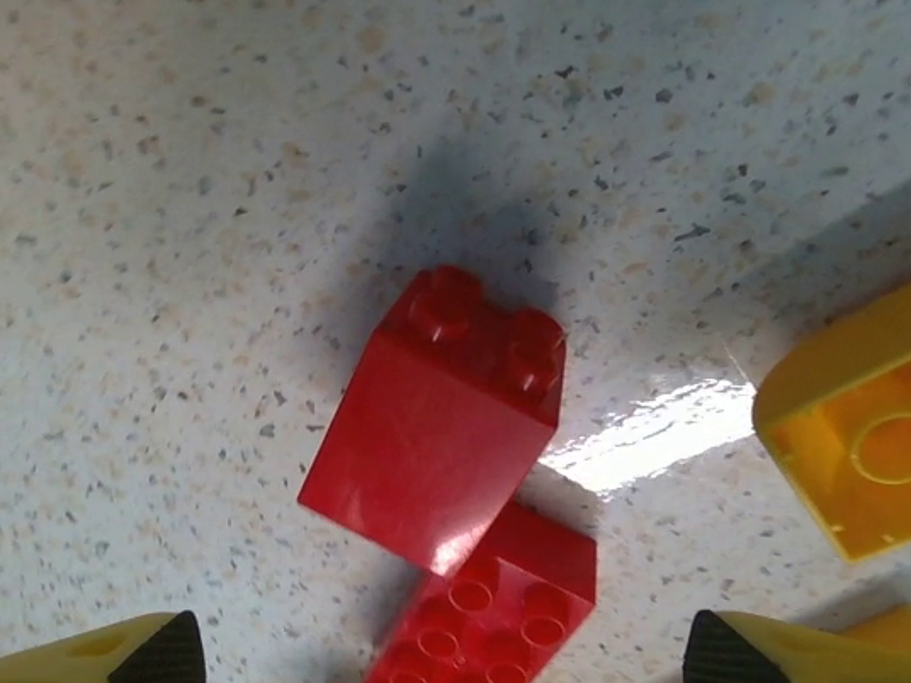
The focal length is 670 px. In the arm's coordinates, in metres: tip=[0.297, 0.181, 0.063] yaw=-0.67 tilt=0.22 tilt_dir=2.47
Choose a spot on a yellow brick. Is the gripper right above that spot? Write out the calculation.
Yellow brick: pixel (874, 427)
Where the gripper would land: (472, 543)
Gap right in the picture: about 0.060 m
Gap up in the picture: about 0.024 m
Picture right, in the arm's axes = (cos(yaw), sin(yaw)) = (cos(-0.67), sin(-0.67)) = (0.784, -0.621)
Picture up, in the arm's axes = (-sin(yaw), cos(yaw)) = (0.621, 0.784)
Move = gap right * picture right + gap up * picture up = 0.060 * (0.784, -0.621) + 0.024 * (0.621, 0.784) = (0.062, -0.018) m
Target = tip + move = (0.297, 0.181) + (0.062, -0.018) = (0.359, 0.163) m
Distance to move = sqrt(0.062^2 + (-0.018)^2) = 0.065 m
Lined up (within 0.02 m)? 0.065 >= 0.02, so no
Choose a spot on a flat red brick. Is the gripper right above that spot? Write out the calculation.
Flat red brick: pixel (483, 639)
Where the gripper would land: (472, 543)
Gap right in the picture: about 0.001 m
Gap up in the picture: about -0.036 m
Picture right, in the arm's axes = (cos(yaw), sin(yaw)) = (cos(-0.67), sin(-0.67)) = (0.784, -0.621)
Picture up, in the arm's axes = (-sin(yaw), cos(yaw)) = (0.621, 0.784)
Move = gap right * picture right + gap up * picture up = 0.001 * (0.784, -0.621) + (-0.036) * (0.621, 0.784) = (-0.022, -0.029) m
Target = tip + move = (0.297, 0.181) + (-0.022, -0.029) = (0.275, 0.152) m
Distance to move = sqrt((-0.022)^2 + (-0.029)^2) = 0.036 m
Lined up (within 0.02 m)? 0.036 >= 0.02, so no
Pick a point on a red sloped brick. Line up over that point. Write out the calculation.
Red sloped brick: pixel (435, 418)
Where the gripper would land: (472, 543)
Gap right in the picture: about -0.006 m
Gap up in the picture: about 0.023 m
Picture right, in the arm's axes = (cos(yaw), sin(yaw)) = (cos(-0.67), sin(-0.67)) = (0.784, -0.621)
Picture up, in the arm's axes = (-sin(yaw), cos(yaw)) = (0.621, 0.784)
Move = gap right * picture right + gap up * picture up = -0.006 * (0.784, -0.621) + 0.023 * (0.621, 0.784) = (0.010, 0.022) m
Target = tip + move = (0.297, 0.181) + (0.010, 0.022) = (0.307, 0.203) m
Distance to move = sqrt(0.010^2 + 0.022^2) = 0.024 m
Lined up before moving (within 0.02 m)? 0.024 >= 0.02, so no
